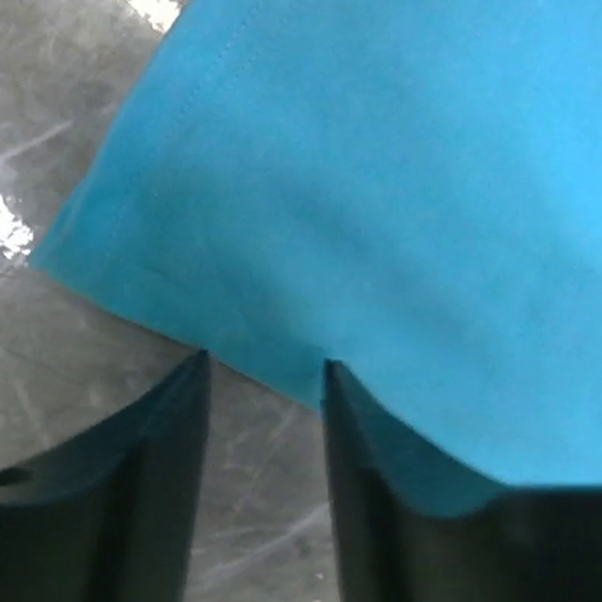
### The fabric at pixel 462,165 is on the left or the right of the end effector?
right

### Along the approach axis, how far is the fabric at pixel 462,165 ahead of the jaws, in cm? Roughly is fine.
5

